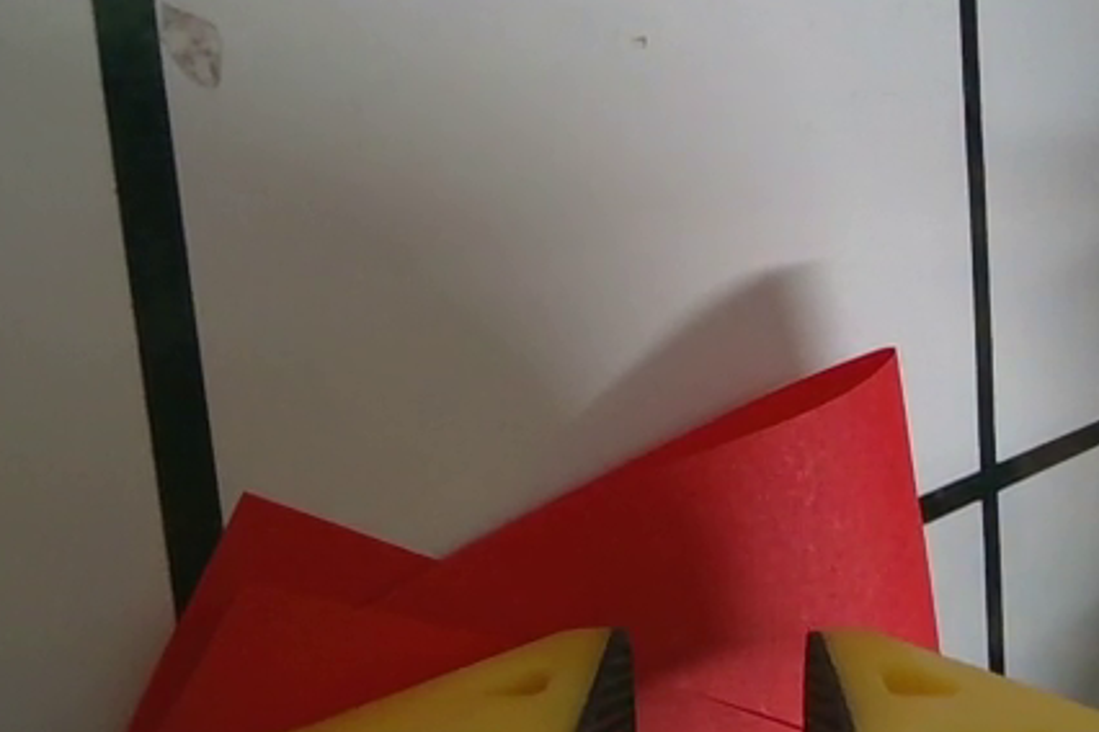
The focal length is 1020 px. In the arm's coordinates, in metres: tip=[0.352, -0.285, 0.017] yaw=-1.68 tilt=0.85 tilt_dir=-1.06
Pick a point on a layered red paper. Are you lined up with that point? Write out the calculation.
Layered red paper: at (767, 527)
Going straight down, the gripper lands at: (654, 648)
Gap right in the image ~ 0.014 m
Gap up in the image ~ 0.010 m
Image right, in the arm's axes = (cos(yaw), sin(yaw)) = (cos(-1.68), sin(-1.68)) = (-0.109, -0.994)
Image up, in the arm's axes = (-sin(yaw), cos(yaw)) = (0.994, -0.109)
Move = gap right * image right + gap up * image up = 0.014 * (-0.109, -0.994) + 0.010 * (0.994, -0.109) = (0.008, -0.015) m
Goal = tip + move = (0.352, -0.285) + (0.008, -0.015) = (0.360, -0.300) m
Length of the move = sqrt(0.008**2 + (-0.015)**2) = 0.017 m
Lined up (within 0.02 m)? 0.017 < 0.02, so yes
